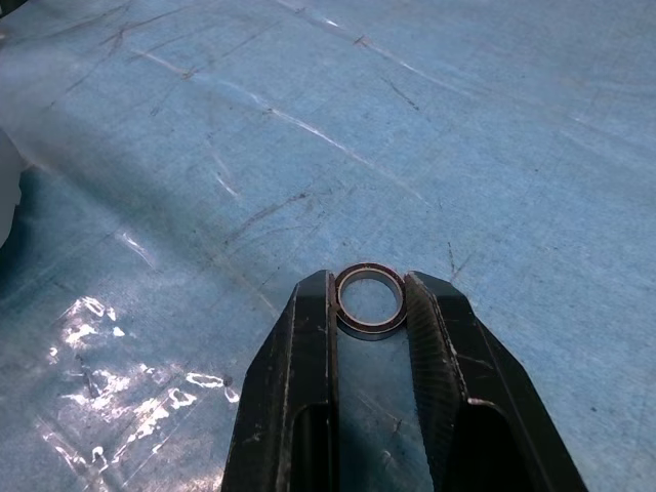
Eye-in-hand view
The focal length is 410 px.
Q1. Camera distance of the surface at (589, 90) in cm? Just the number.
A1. 16.3

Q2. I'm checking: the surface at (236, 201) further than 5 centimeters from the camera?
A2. yes

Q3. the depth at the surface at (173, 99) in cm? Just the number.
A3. 14.9

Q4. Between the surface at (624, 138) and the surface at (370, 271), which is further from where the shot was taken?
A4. surface at (624, 138)

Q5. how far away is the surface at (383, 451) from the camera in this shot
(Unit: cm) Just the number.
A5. 8.5

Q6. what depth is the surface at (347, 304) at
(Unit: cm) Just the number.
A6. 10.5

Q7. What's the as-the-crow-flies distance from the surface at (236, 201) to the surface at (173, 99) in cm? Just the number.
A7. 5.7

